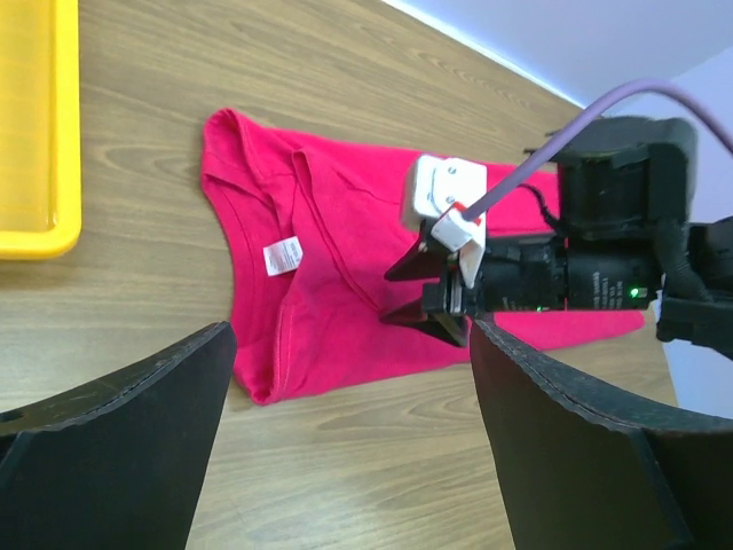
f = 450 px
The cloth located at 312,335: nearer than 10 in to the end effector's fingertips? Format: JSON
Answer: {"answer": true}
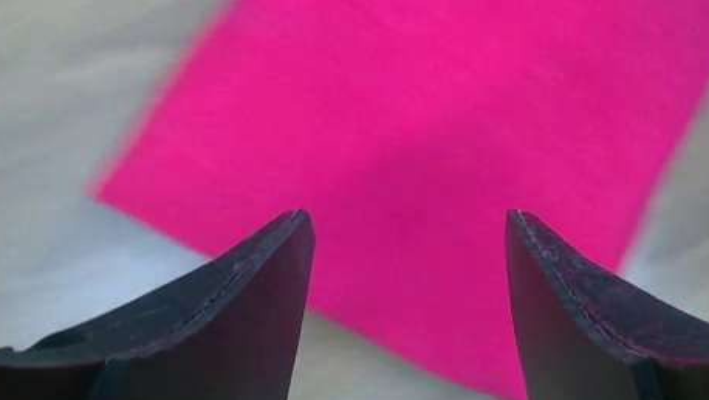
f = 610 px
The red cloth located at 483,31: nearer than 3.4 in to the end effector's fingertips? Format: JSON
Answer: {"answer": false}
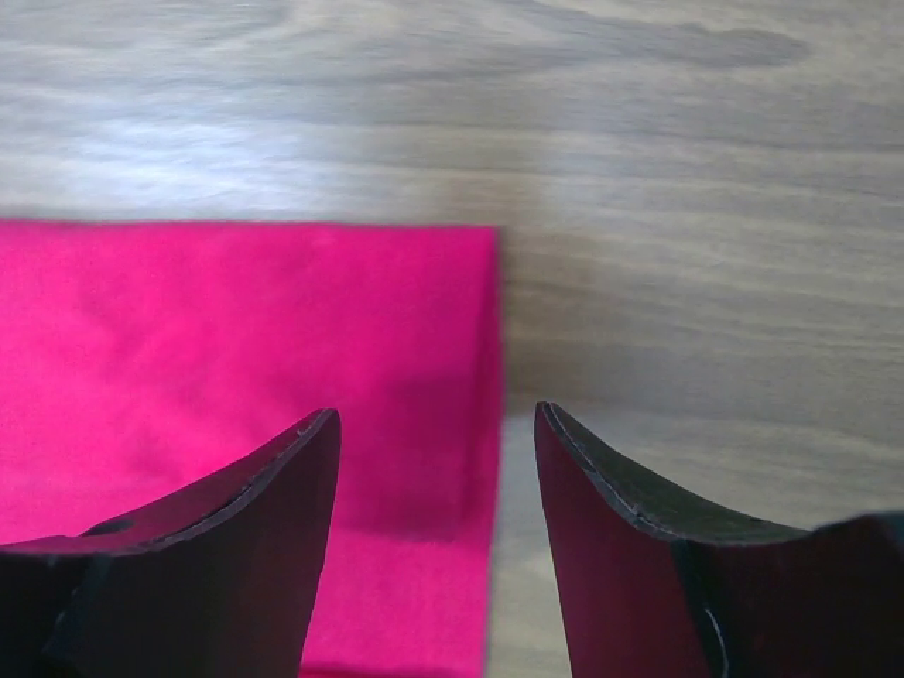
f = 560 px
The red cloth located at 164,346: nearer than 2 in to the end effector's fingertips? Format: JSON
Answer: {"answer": false}
